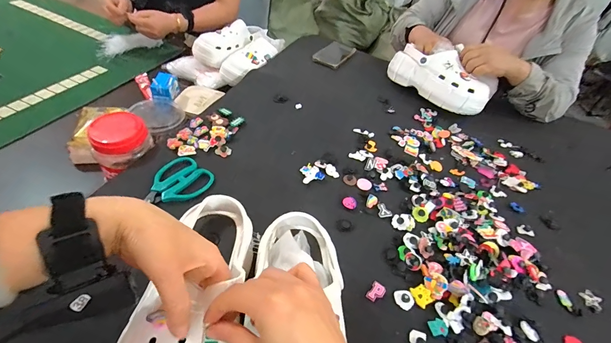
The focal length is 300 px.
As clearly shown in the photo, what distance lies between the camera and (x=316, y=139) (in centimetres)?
61.0

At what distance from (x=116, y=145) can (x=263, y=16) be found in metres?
1.06

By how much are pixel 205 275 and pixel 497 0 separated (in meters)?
1.00

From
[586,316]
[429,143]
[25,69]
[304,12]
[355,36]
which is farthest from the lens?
[355,36]

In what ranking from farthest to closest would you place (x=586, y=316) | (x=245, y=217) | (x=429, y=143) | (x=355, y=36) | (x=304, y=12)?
1. (x=355, y=36)
2. (x=304, y=12)
3. (x=429, y=143)
4. (x=586, y=316)
5. (x=245, y=217)

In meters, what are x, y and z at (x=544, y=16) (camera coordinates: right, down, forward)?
(0.632, -0.410, 0.797)

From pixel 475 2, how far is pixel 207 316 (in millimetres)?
1008

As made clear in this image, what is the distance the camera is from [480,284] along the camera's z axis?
1.386ft

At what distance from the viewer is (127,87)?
820 millimetres

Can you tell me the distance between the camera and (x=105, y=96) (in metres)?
0.79

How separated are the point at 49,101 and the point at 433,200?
897 millimetres

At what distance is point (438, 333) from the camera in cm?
37.4

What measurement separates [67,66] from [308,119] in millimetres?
967

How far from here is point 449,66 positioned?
71.1 centimetres

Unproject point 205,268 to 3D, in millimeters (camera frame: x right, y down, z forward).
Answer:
(-89, 87, 269)

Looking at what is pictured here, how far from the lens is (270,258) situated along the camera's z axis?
346mm

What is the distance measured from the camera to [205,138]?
561 mm

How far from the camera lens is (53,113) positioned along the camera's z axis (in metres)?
0.71

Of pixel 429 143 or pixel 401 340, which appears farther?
pixel 429 143

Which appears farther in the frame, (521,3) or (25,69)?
(25,69)

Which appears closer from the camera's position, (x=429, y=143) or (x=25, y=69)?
(x=429, y=143)

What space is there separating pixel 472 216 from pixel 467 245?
0.08 m

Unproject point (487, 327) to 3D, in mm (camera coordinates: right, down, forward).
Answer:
(229, 197, 380)
